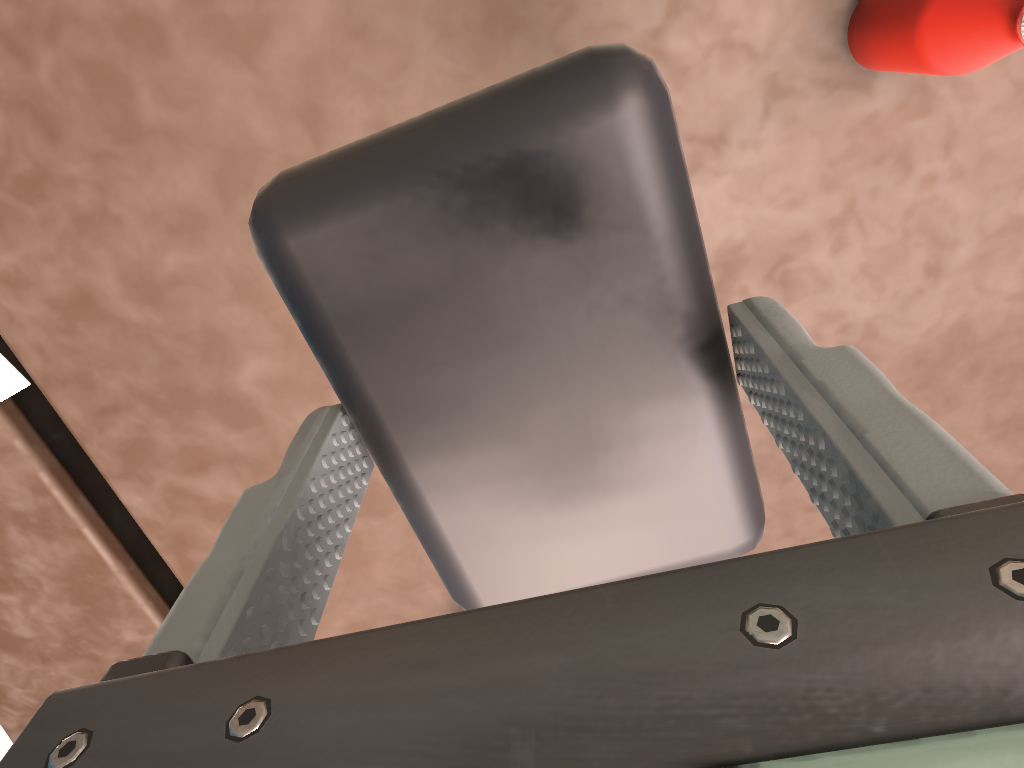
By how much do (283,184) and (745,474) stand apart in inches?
4.77

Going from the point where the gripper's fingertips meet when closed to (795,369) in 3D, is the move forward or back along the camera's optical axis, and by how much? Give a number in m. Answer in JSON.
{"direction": "back", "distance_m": 0.041}

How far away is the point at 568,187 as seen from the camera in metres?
0.118

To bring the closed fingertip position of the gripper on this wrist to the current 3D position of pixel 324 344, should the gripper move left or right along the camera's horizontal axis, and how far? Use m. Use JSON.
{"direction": "left", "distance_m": 0.046}

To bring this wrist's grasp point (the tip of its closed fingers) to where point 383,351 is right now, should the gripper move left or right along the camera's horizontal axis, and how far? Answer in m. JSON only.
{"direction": "left", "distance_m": 0.034}

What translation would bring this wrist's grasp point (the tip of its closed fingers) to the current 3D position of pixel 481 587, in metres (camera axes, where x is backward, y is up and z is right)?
(-0.014, -0.052, -0.014)

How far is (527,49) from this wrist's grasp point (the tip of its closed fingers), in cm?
37.5

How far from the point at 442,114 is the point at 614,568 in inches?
4.50

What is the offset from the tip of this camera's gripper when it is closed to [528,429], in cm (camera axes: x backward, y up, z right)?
(0.9, -0.9, -0.2)

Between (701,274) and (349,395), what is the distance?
0.263ft

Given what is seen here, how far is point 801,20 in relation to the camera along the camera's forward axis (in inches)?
17.04

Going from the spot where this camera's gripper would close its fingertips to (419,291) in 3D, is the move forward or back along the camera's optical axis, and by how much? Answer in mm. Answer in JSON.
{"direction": "back", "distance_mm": 24}

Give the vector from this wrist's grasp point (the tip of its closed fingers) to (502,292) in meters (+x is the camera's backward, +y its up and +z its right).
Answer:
(0.024, 0.020, -0.008)

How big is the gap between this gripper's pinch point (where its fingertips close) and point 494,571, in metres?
0.050

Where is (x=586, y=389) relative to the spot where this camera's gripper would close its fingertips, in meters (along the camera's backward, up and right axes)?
(0.014, 0.000, 0.010)

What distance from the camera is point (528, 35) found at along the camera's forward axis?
440 mm

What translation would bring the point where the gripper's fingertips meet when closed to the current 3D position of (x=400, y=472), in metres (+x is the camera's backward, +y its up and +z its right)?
(0.002, -0.020, -0.033)

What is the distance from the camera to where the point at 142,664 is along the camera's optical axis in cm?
8.8

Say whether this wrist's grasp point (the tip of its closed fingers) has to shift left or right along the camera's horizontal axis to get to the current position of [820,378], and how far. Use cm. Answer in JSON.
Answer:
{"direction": "right", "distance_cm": 4.5}

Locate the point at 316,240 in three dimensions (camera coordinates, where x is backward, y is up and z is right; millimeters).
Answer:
(-124, 28, -38)
